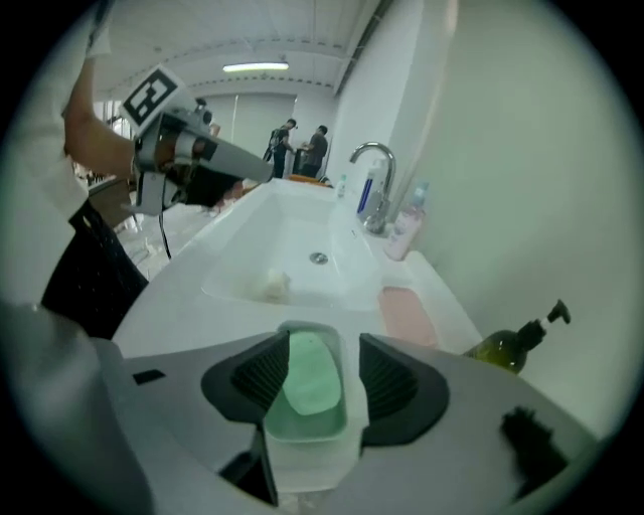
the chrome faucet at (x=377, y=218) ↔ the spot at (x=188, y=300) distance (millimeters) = 479
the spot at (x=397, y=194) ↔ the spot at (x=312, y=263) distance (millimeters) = 525
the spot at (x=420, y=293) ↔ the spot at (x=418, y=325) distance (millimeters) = 90
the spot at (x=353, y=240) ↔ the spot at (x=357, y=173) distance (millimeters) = 640
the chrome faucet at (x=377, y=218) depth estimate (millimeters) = 436
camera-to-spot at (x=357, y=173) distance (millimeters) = 877
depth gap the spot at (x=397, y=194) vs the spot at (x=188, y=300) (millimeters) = 484
